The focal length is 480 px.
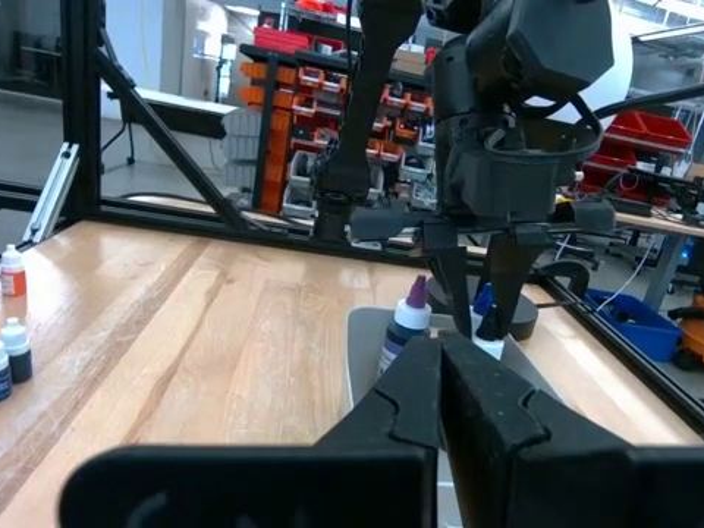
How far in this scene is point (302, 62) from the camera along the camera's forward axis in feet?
8.006

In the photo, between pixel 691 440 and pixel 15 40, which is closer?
pixel 691 440

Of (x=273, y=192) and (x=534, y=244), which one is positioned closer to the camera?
(x=534, y=244)

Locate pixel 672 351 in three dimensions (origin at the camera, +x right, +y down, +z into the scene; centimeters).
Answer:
(179.5, 49.0, 249.0)

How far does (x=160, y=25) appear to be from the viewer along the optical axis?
452.8 centimetres

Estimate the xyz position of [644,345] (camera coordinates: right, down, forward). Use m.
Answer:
(1.625, 0.453, 2.484)

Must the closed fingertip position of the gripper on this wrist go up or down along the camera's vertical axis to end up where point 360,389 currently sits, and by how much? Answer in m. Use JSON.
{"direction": "down", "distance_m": 0.085}

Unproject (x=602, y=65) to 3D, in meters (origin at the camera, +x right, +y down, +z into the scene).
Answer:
(0.132, -0.105, 0.239)

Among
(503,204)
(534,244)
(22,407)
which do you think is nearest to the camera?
(503,204)

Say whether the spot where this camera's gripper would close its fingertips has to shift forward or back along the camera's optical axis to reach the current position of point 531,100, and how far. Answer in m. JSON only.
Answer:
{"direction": "forward", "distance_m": 0.182}

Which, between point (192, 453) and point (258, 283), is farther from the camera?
point (258, 283)

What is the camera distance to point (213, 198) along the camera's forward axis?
725 mm

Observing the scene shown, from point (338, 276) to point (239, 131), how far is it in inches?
87.95

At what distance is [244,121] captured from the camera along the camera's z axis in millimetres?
2644

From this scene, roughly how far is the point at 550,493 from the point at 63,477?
32.5 cm

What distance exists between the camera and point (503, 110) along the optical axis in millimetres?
302

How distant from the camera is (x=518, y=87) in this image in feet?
0.856

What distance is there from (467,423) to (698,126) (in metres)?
5.636

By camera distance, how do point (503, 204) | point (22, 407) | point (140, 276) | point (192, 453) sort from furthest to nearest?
point (140, 276)
point (22, 407)
point (503, 204)
point (192, 453)

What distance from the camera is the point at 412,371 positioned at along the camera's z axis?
81mm

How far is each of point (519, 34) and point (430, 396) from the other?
22.1cm

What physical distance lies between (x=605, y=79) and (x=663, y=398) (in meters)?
0.342

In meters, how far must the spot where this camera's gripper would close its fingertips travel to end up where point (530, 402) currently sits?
0.040

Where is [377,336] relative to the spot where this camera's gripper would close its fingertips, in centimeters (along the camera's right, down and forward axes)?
(0.2, 4.0, 27.9)

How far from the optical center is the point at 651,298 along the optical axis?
288.8 cm

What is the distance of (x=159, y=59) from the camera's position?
4587 millimetres

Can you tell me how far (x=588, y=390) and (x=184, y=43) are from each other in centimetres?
502.3
